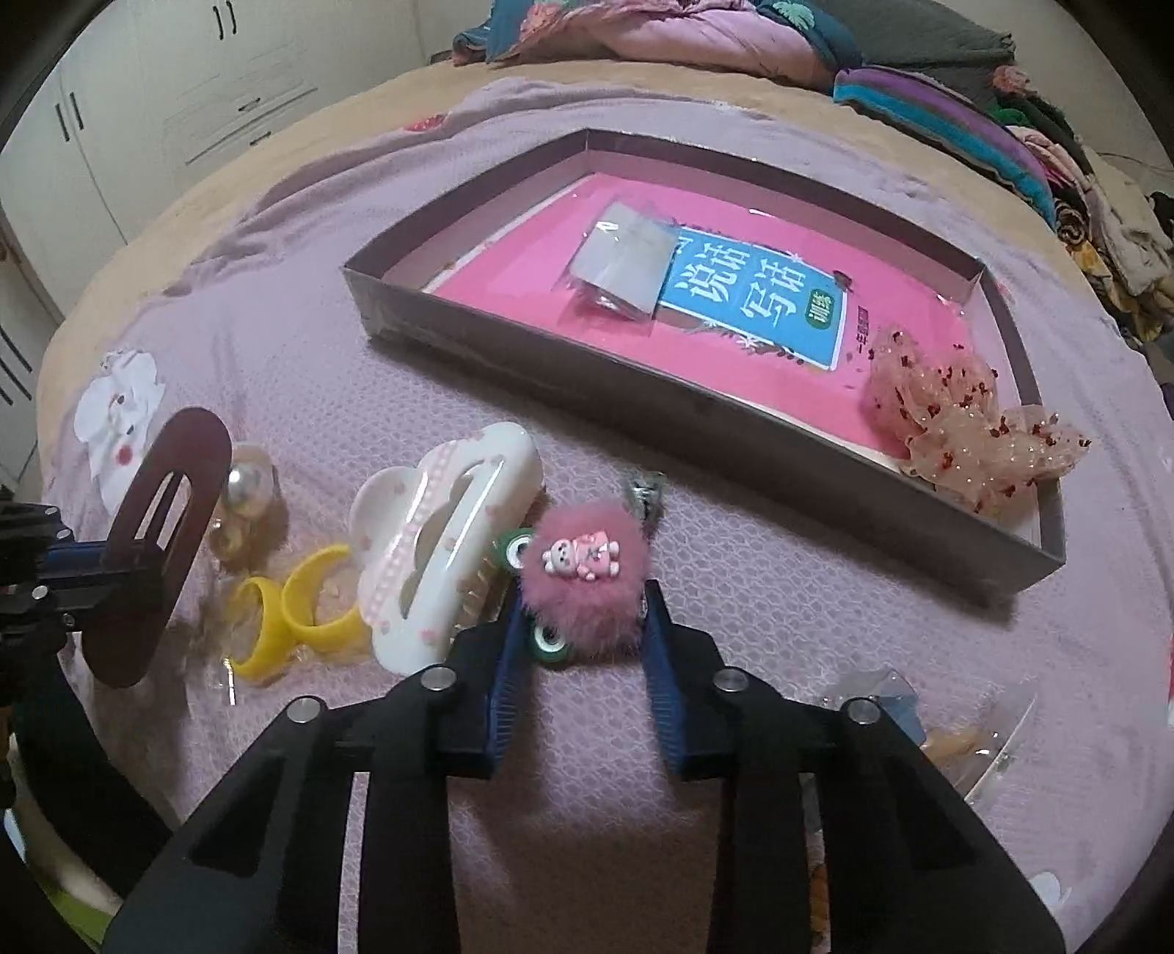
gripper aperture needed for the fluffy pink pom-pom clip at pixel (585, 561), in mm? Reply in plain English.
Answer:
The fluffy pink pom-pom clip at pixel (585, 561) measures 31 mm across.
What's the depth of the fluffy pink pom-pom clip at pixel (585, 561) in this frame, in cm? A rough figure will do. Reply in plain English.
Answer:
From where the picture was taken, the fluffy pink pom-pom clip at pixel (585, 561) is about 11 cm away.
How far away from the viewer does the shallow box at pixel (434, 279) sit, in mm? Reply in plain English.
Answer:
The shallow box at pixel (434, 279) has a depth from the camera of 209 mm.
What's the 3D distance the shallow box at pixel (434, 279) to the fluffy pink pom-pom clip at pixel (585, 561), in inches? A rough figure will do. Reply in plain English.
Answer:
As the crow flies, the shallow box at pixel (434, 279) to the fluffy pink pom-pom clip at pixel (585, 561) is 7 in.
